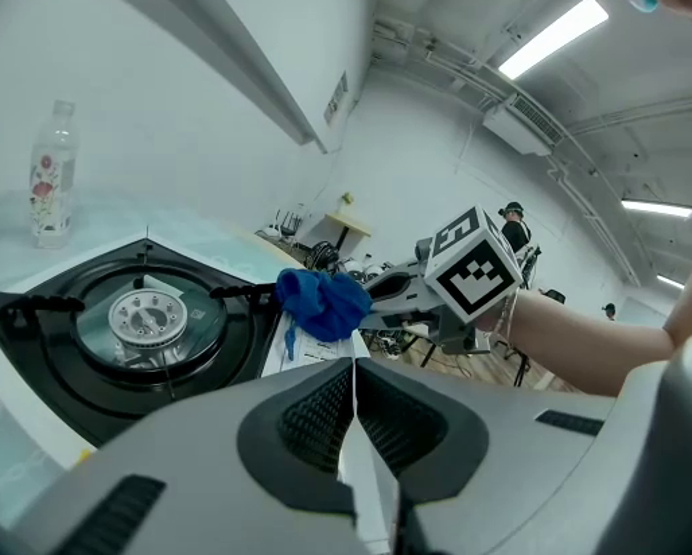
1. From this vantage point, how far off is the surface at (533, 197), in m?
2.39 meters
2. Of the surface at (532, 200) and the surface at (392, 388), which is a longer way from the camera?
the surface at (532, 200)
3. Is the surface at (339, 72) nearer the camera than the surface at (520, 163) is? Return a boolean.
true
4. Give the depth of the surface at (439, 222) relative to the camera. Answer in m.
2.68 meters
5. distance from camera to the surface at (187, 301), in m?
0.17 meters
